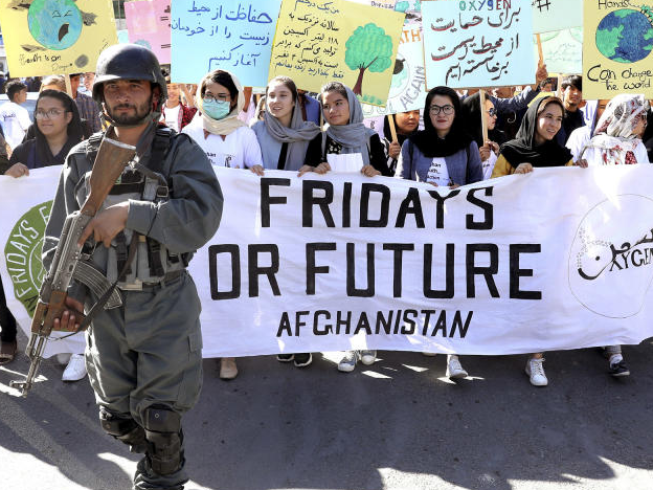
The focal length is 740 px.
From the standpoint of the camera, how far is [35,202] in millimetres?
4647

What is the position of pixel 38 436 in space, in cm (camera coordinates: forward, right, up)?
(390, -154, -102)

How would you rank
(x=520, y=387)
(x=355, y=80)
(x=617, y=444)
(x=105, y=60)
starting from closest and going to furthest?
(x=105, y=60) < (x=617, y=444) < (x=520, y=387) < (x=355, y=80)

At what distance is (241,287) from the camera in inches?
185

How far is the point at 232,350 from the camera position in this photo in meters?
4.67

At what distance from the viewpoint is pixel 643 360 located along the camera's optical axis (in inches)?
199

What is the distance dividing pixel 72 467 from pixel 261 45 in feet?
12.3

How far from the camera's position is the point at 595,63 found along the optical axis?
240 inches

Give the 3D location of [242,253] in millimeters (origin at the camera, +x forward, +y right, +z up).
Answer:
(4683, -536, -57)

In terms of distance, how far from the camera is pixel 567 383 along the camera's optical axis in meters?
4.64

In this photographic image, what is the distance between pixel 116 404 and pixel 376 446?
4.85ft

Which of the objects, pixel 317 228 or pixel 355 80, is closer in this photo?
pixel 317 228

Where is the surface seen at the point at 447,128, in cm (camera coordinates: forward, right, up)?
(501, 82, 79)

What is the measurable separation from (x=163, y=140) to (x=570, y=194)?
2.98m

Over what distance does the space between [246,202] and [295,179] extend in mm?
345

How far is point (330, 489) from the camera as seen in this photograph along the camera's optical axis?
335 centimetres

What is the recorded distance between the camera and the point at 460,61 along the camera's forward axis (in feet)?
19.2

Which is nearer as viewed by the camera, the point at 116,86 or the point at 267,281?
the point at 116,86

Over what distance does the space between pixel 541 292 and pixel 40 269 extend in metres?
3.21

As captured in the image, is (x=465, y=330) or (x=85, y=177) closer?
(x=85, y=177)

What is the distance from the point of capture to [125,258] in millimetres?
2648

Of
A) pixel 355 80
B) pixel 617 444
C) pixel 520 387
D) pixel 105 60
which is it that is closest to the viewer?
pixel 105 60

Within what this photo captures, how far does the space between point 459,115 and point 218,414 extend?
255 cm
